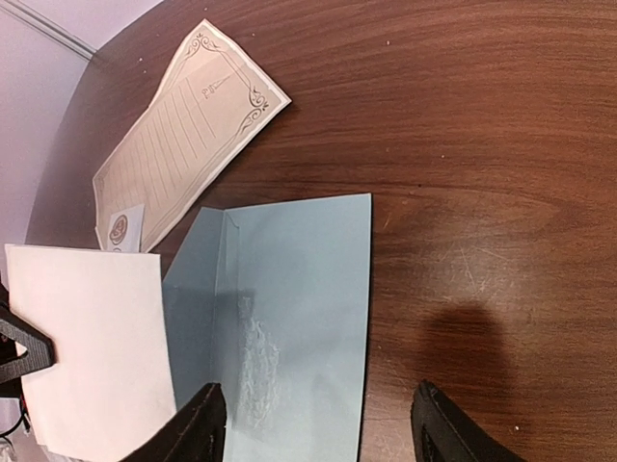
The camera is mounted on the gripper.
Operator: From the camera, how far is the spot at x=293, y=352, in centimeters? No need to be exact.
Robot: 18 centimeters.
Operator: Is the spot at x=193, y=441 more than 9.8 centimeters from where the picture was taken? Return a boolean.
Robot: False
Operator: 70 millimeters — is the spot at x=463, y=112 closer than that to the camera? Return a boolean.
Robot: False
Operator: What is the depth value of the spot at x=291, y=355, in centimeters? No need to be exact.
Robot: 18 centimeters.
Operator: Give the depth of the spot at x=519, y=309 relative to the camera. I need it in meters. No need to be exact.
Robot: 0.13 meters.
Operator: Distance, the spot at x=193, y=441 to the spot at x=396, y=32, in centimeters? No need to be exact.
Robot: 26 centimeters.
